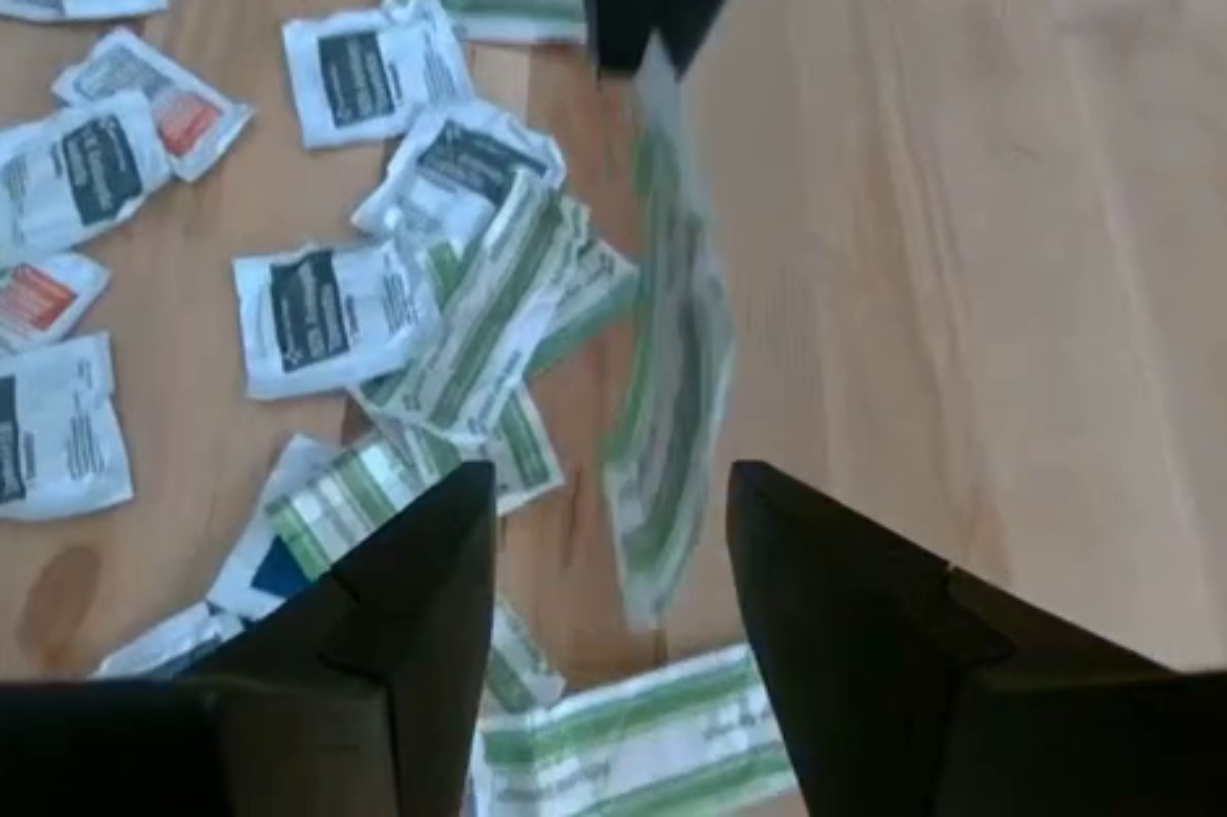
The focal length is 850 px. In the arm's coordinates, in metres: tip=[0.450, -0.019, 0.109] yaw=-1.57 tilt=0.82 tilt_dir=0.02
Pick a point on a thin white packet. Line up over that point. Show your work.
Thin white packet: at (14, 426)
Where the gripper would land: (598, 628)
Error right in the picture ≈ -0.157 m
Error up in the picture ≈ 0.051 m
Picture right, in the arm's axes = (cos(yaw), sin(yaw)) = (cos(-1.57), sin(-1.57)) = (0.001, -1.000)
Picture up, in the arm's axes = (-sin(yaw), cos(yaw)) = (1.000, 0.001)
Move = error right × picture right + error up × picture up = -0.157 × (0.001, -1.000) + 0.051 × (1.000, 0.001) = (0.051, 0.157) m
Target = tip + move = (0.450, -0.019) + (0.051, 0.157) = (0.501, 0.138) m
Distance to move = √(0.051² + 0.157²) = 0.165 m
Already lined up (within 0.02 m)? 0.165 ≥ 0.02, so no
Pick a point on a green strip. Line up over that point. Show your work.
Green strip: at (732, 781)
Where the gripper would land: (598, 628)
Error right in the picture ≈ 0.030 m
Error up in the picture ≈ -0.035 m
Picture right, in the arm's axes = (cos(yaw), sin(yaw)) = (cos(-1.57), sin(-1.57)) = (0.001, -1.000)
Picture up, in the arm's axes = (-sin(yaw), cos(yaw)) = (1.000, 0.001)
Move = error right × picture right + error up × picture up = 0.030 × (0.001, -1.000) + (-0.035) × (1.000, 0.001) = (-0.035, -0.030) m
Target = tip + move = (0.450, -0.019) + (-0.035, -0.030) = (0.415, -0.049) m
Distance to move = √((-0.035)² + (-0.030)²) = 0.046 m
Already lined up (within 0.02 m)? 0.046 ≥ 0.02, so no
